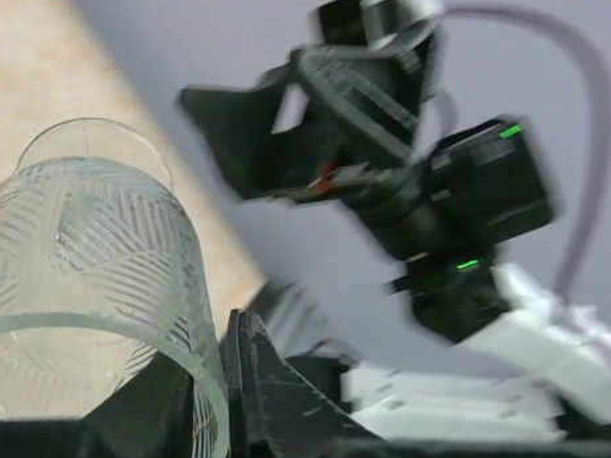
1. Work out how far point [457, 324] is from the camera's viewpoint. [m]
0.434 metres
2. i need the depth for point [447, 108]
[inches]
29.9 inches
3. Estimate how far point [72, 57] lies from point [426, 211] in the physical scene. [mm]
498 millimetres
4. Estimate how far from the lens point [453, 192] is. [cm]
38.4 centimetres
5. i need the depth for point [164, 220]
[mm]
134 millimetres
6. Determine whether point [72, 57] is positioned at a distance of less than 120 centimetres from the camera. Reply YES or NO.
YES
